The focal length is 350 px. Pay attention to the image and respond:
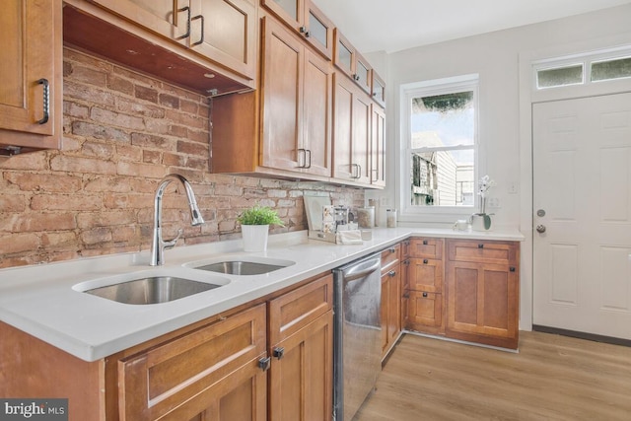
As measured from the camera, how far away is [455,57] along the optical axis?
3.43 m

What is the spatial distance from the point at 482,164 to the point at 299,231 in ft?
6.56

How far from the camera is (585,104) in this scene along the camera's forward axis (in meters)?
2.96

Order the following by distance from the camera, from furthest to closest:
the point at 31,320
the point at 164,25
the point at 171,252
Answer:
the point at 171,252 > the point at 164,25 > the point at 31,320

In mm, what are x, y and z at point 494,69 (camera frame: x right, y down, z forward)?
(1676, -1320, 3275)

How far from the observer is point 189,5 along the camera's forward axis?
1267mm

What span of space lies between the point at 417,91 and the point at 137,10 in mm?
3153

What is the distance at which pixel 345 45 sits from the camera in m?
2.55

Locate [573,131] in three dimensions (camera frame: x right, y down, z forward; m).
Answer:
(2.21, -0.67, 2.99)

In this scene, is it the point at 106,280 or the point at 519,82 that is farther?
the point at 519,82

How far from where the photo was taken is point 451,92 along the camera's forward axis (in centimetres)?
358

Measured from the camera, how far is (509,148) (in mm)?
3223

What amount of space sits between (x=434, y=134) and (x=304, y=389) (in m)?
3.02

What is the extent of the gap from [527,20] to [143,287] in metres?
3.62

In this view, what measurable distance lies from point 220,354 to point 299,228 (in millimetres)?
1648

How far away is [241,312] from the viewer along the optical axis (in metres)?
1.04

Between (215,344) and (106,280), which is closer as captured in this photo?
(215,344)

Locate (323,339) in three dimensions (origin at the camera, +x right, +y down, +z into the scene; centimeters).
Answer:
(4, 57, 154)

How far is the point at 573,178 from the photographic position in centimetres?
299

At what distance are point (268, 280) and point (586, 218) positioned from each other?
3030 millimetres

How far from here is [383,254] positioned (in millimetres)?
2293

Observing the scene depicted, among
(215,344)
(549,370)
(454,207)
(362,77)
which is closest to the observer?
(215,344)

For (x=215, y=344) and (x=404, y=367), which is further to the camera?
(x=404, y=367)
